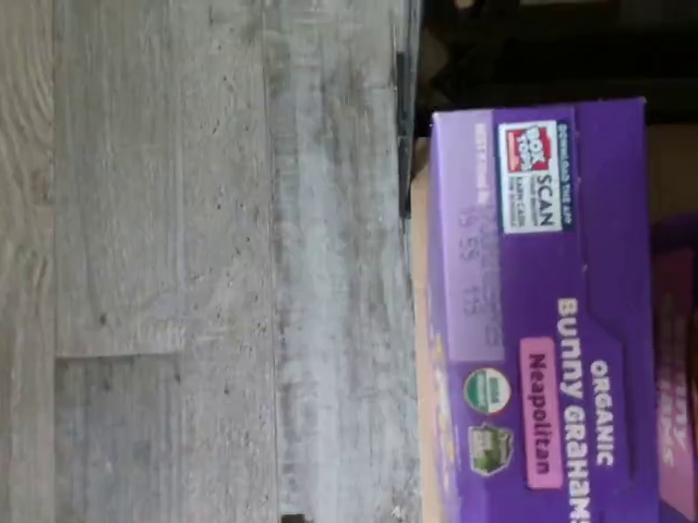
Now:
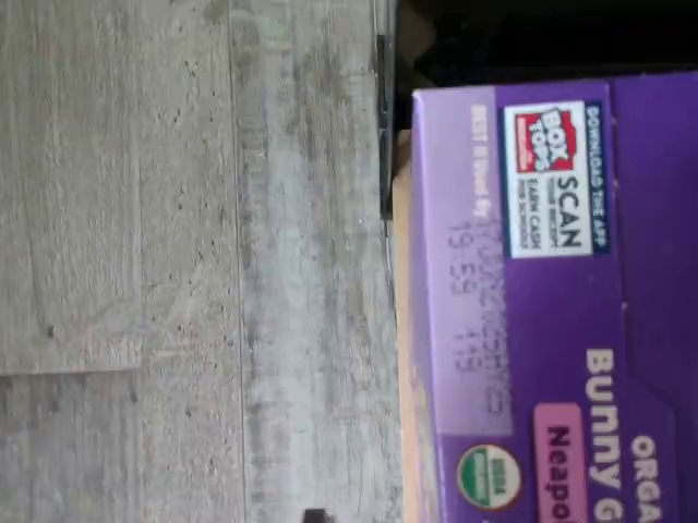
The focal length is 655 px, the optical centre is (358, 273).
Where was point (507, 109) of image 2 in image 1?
[501, 126]
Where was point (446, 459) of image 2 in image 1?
[457, 379]
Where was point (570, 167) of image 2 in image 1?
[546, 167]
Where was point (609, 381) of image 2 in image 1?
[574, 321]
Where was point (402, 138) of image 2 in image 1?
[420, 144]
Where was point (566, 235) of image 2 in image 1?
[543, 217]
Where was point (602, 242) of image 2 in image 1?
[569, 221]
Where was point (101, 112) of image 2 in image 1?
[149, 122]
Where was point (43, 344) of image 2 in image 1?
[96, 330]
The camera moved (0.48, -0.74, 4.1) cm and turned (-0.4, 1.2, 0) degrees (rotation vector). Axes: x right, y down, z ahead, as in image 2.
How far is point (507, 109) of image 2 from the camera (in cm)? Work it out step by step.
Match in image 1: (501, 126)
Lens distortion: small
Without the rotation = (501, 126) rotated by (0.4, -1.2, 0) degrees = (487, 122)
Shift in x = 487 - 507 = -20 px
Pixels from centre = 487 - 358 = 129 px
Depth = (focal length * move right - pixels from centre * move ahead) / shift = (655 * 0.48 - 129 * 4.1) / (-20) = (314.4 - 528.9) / (-20) = -214.5 / (-20) = 10.7 cm
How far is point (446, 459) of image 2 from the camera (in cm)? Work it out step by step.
Match in image 1: (457, 379)
Lens distortion: small
Without the rotation = (457, 379) rotated by (0.4, -1.2, 0) degrees = (443, 374)
Shift in y = 374 - 459 = -85 px
Pixels from centre = 374 - 273 = 101 px
Depth = (focal length * move down - pixels from centre * move ahead) / shift = (655 * (-0.74) - 101 * 4.1) / (-85) = (-484.7 - 414.1) / (-85) = -898.8 / (-85) = 10.6 cm
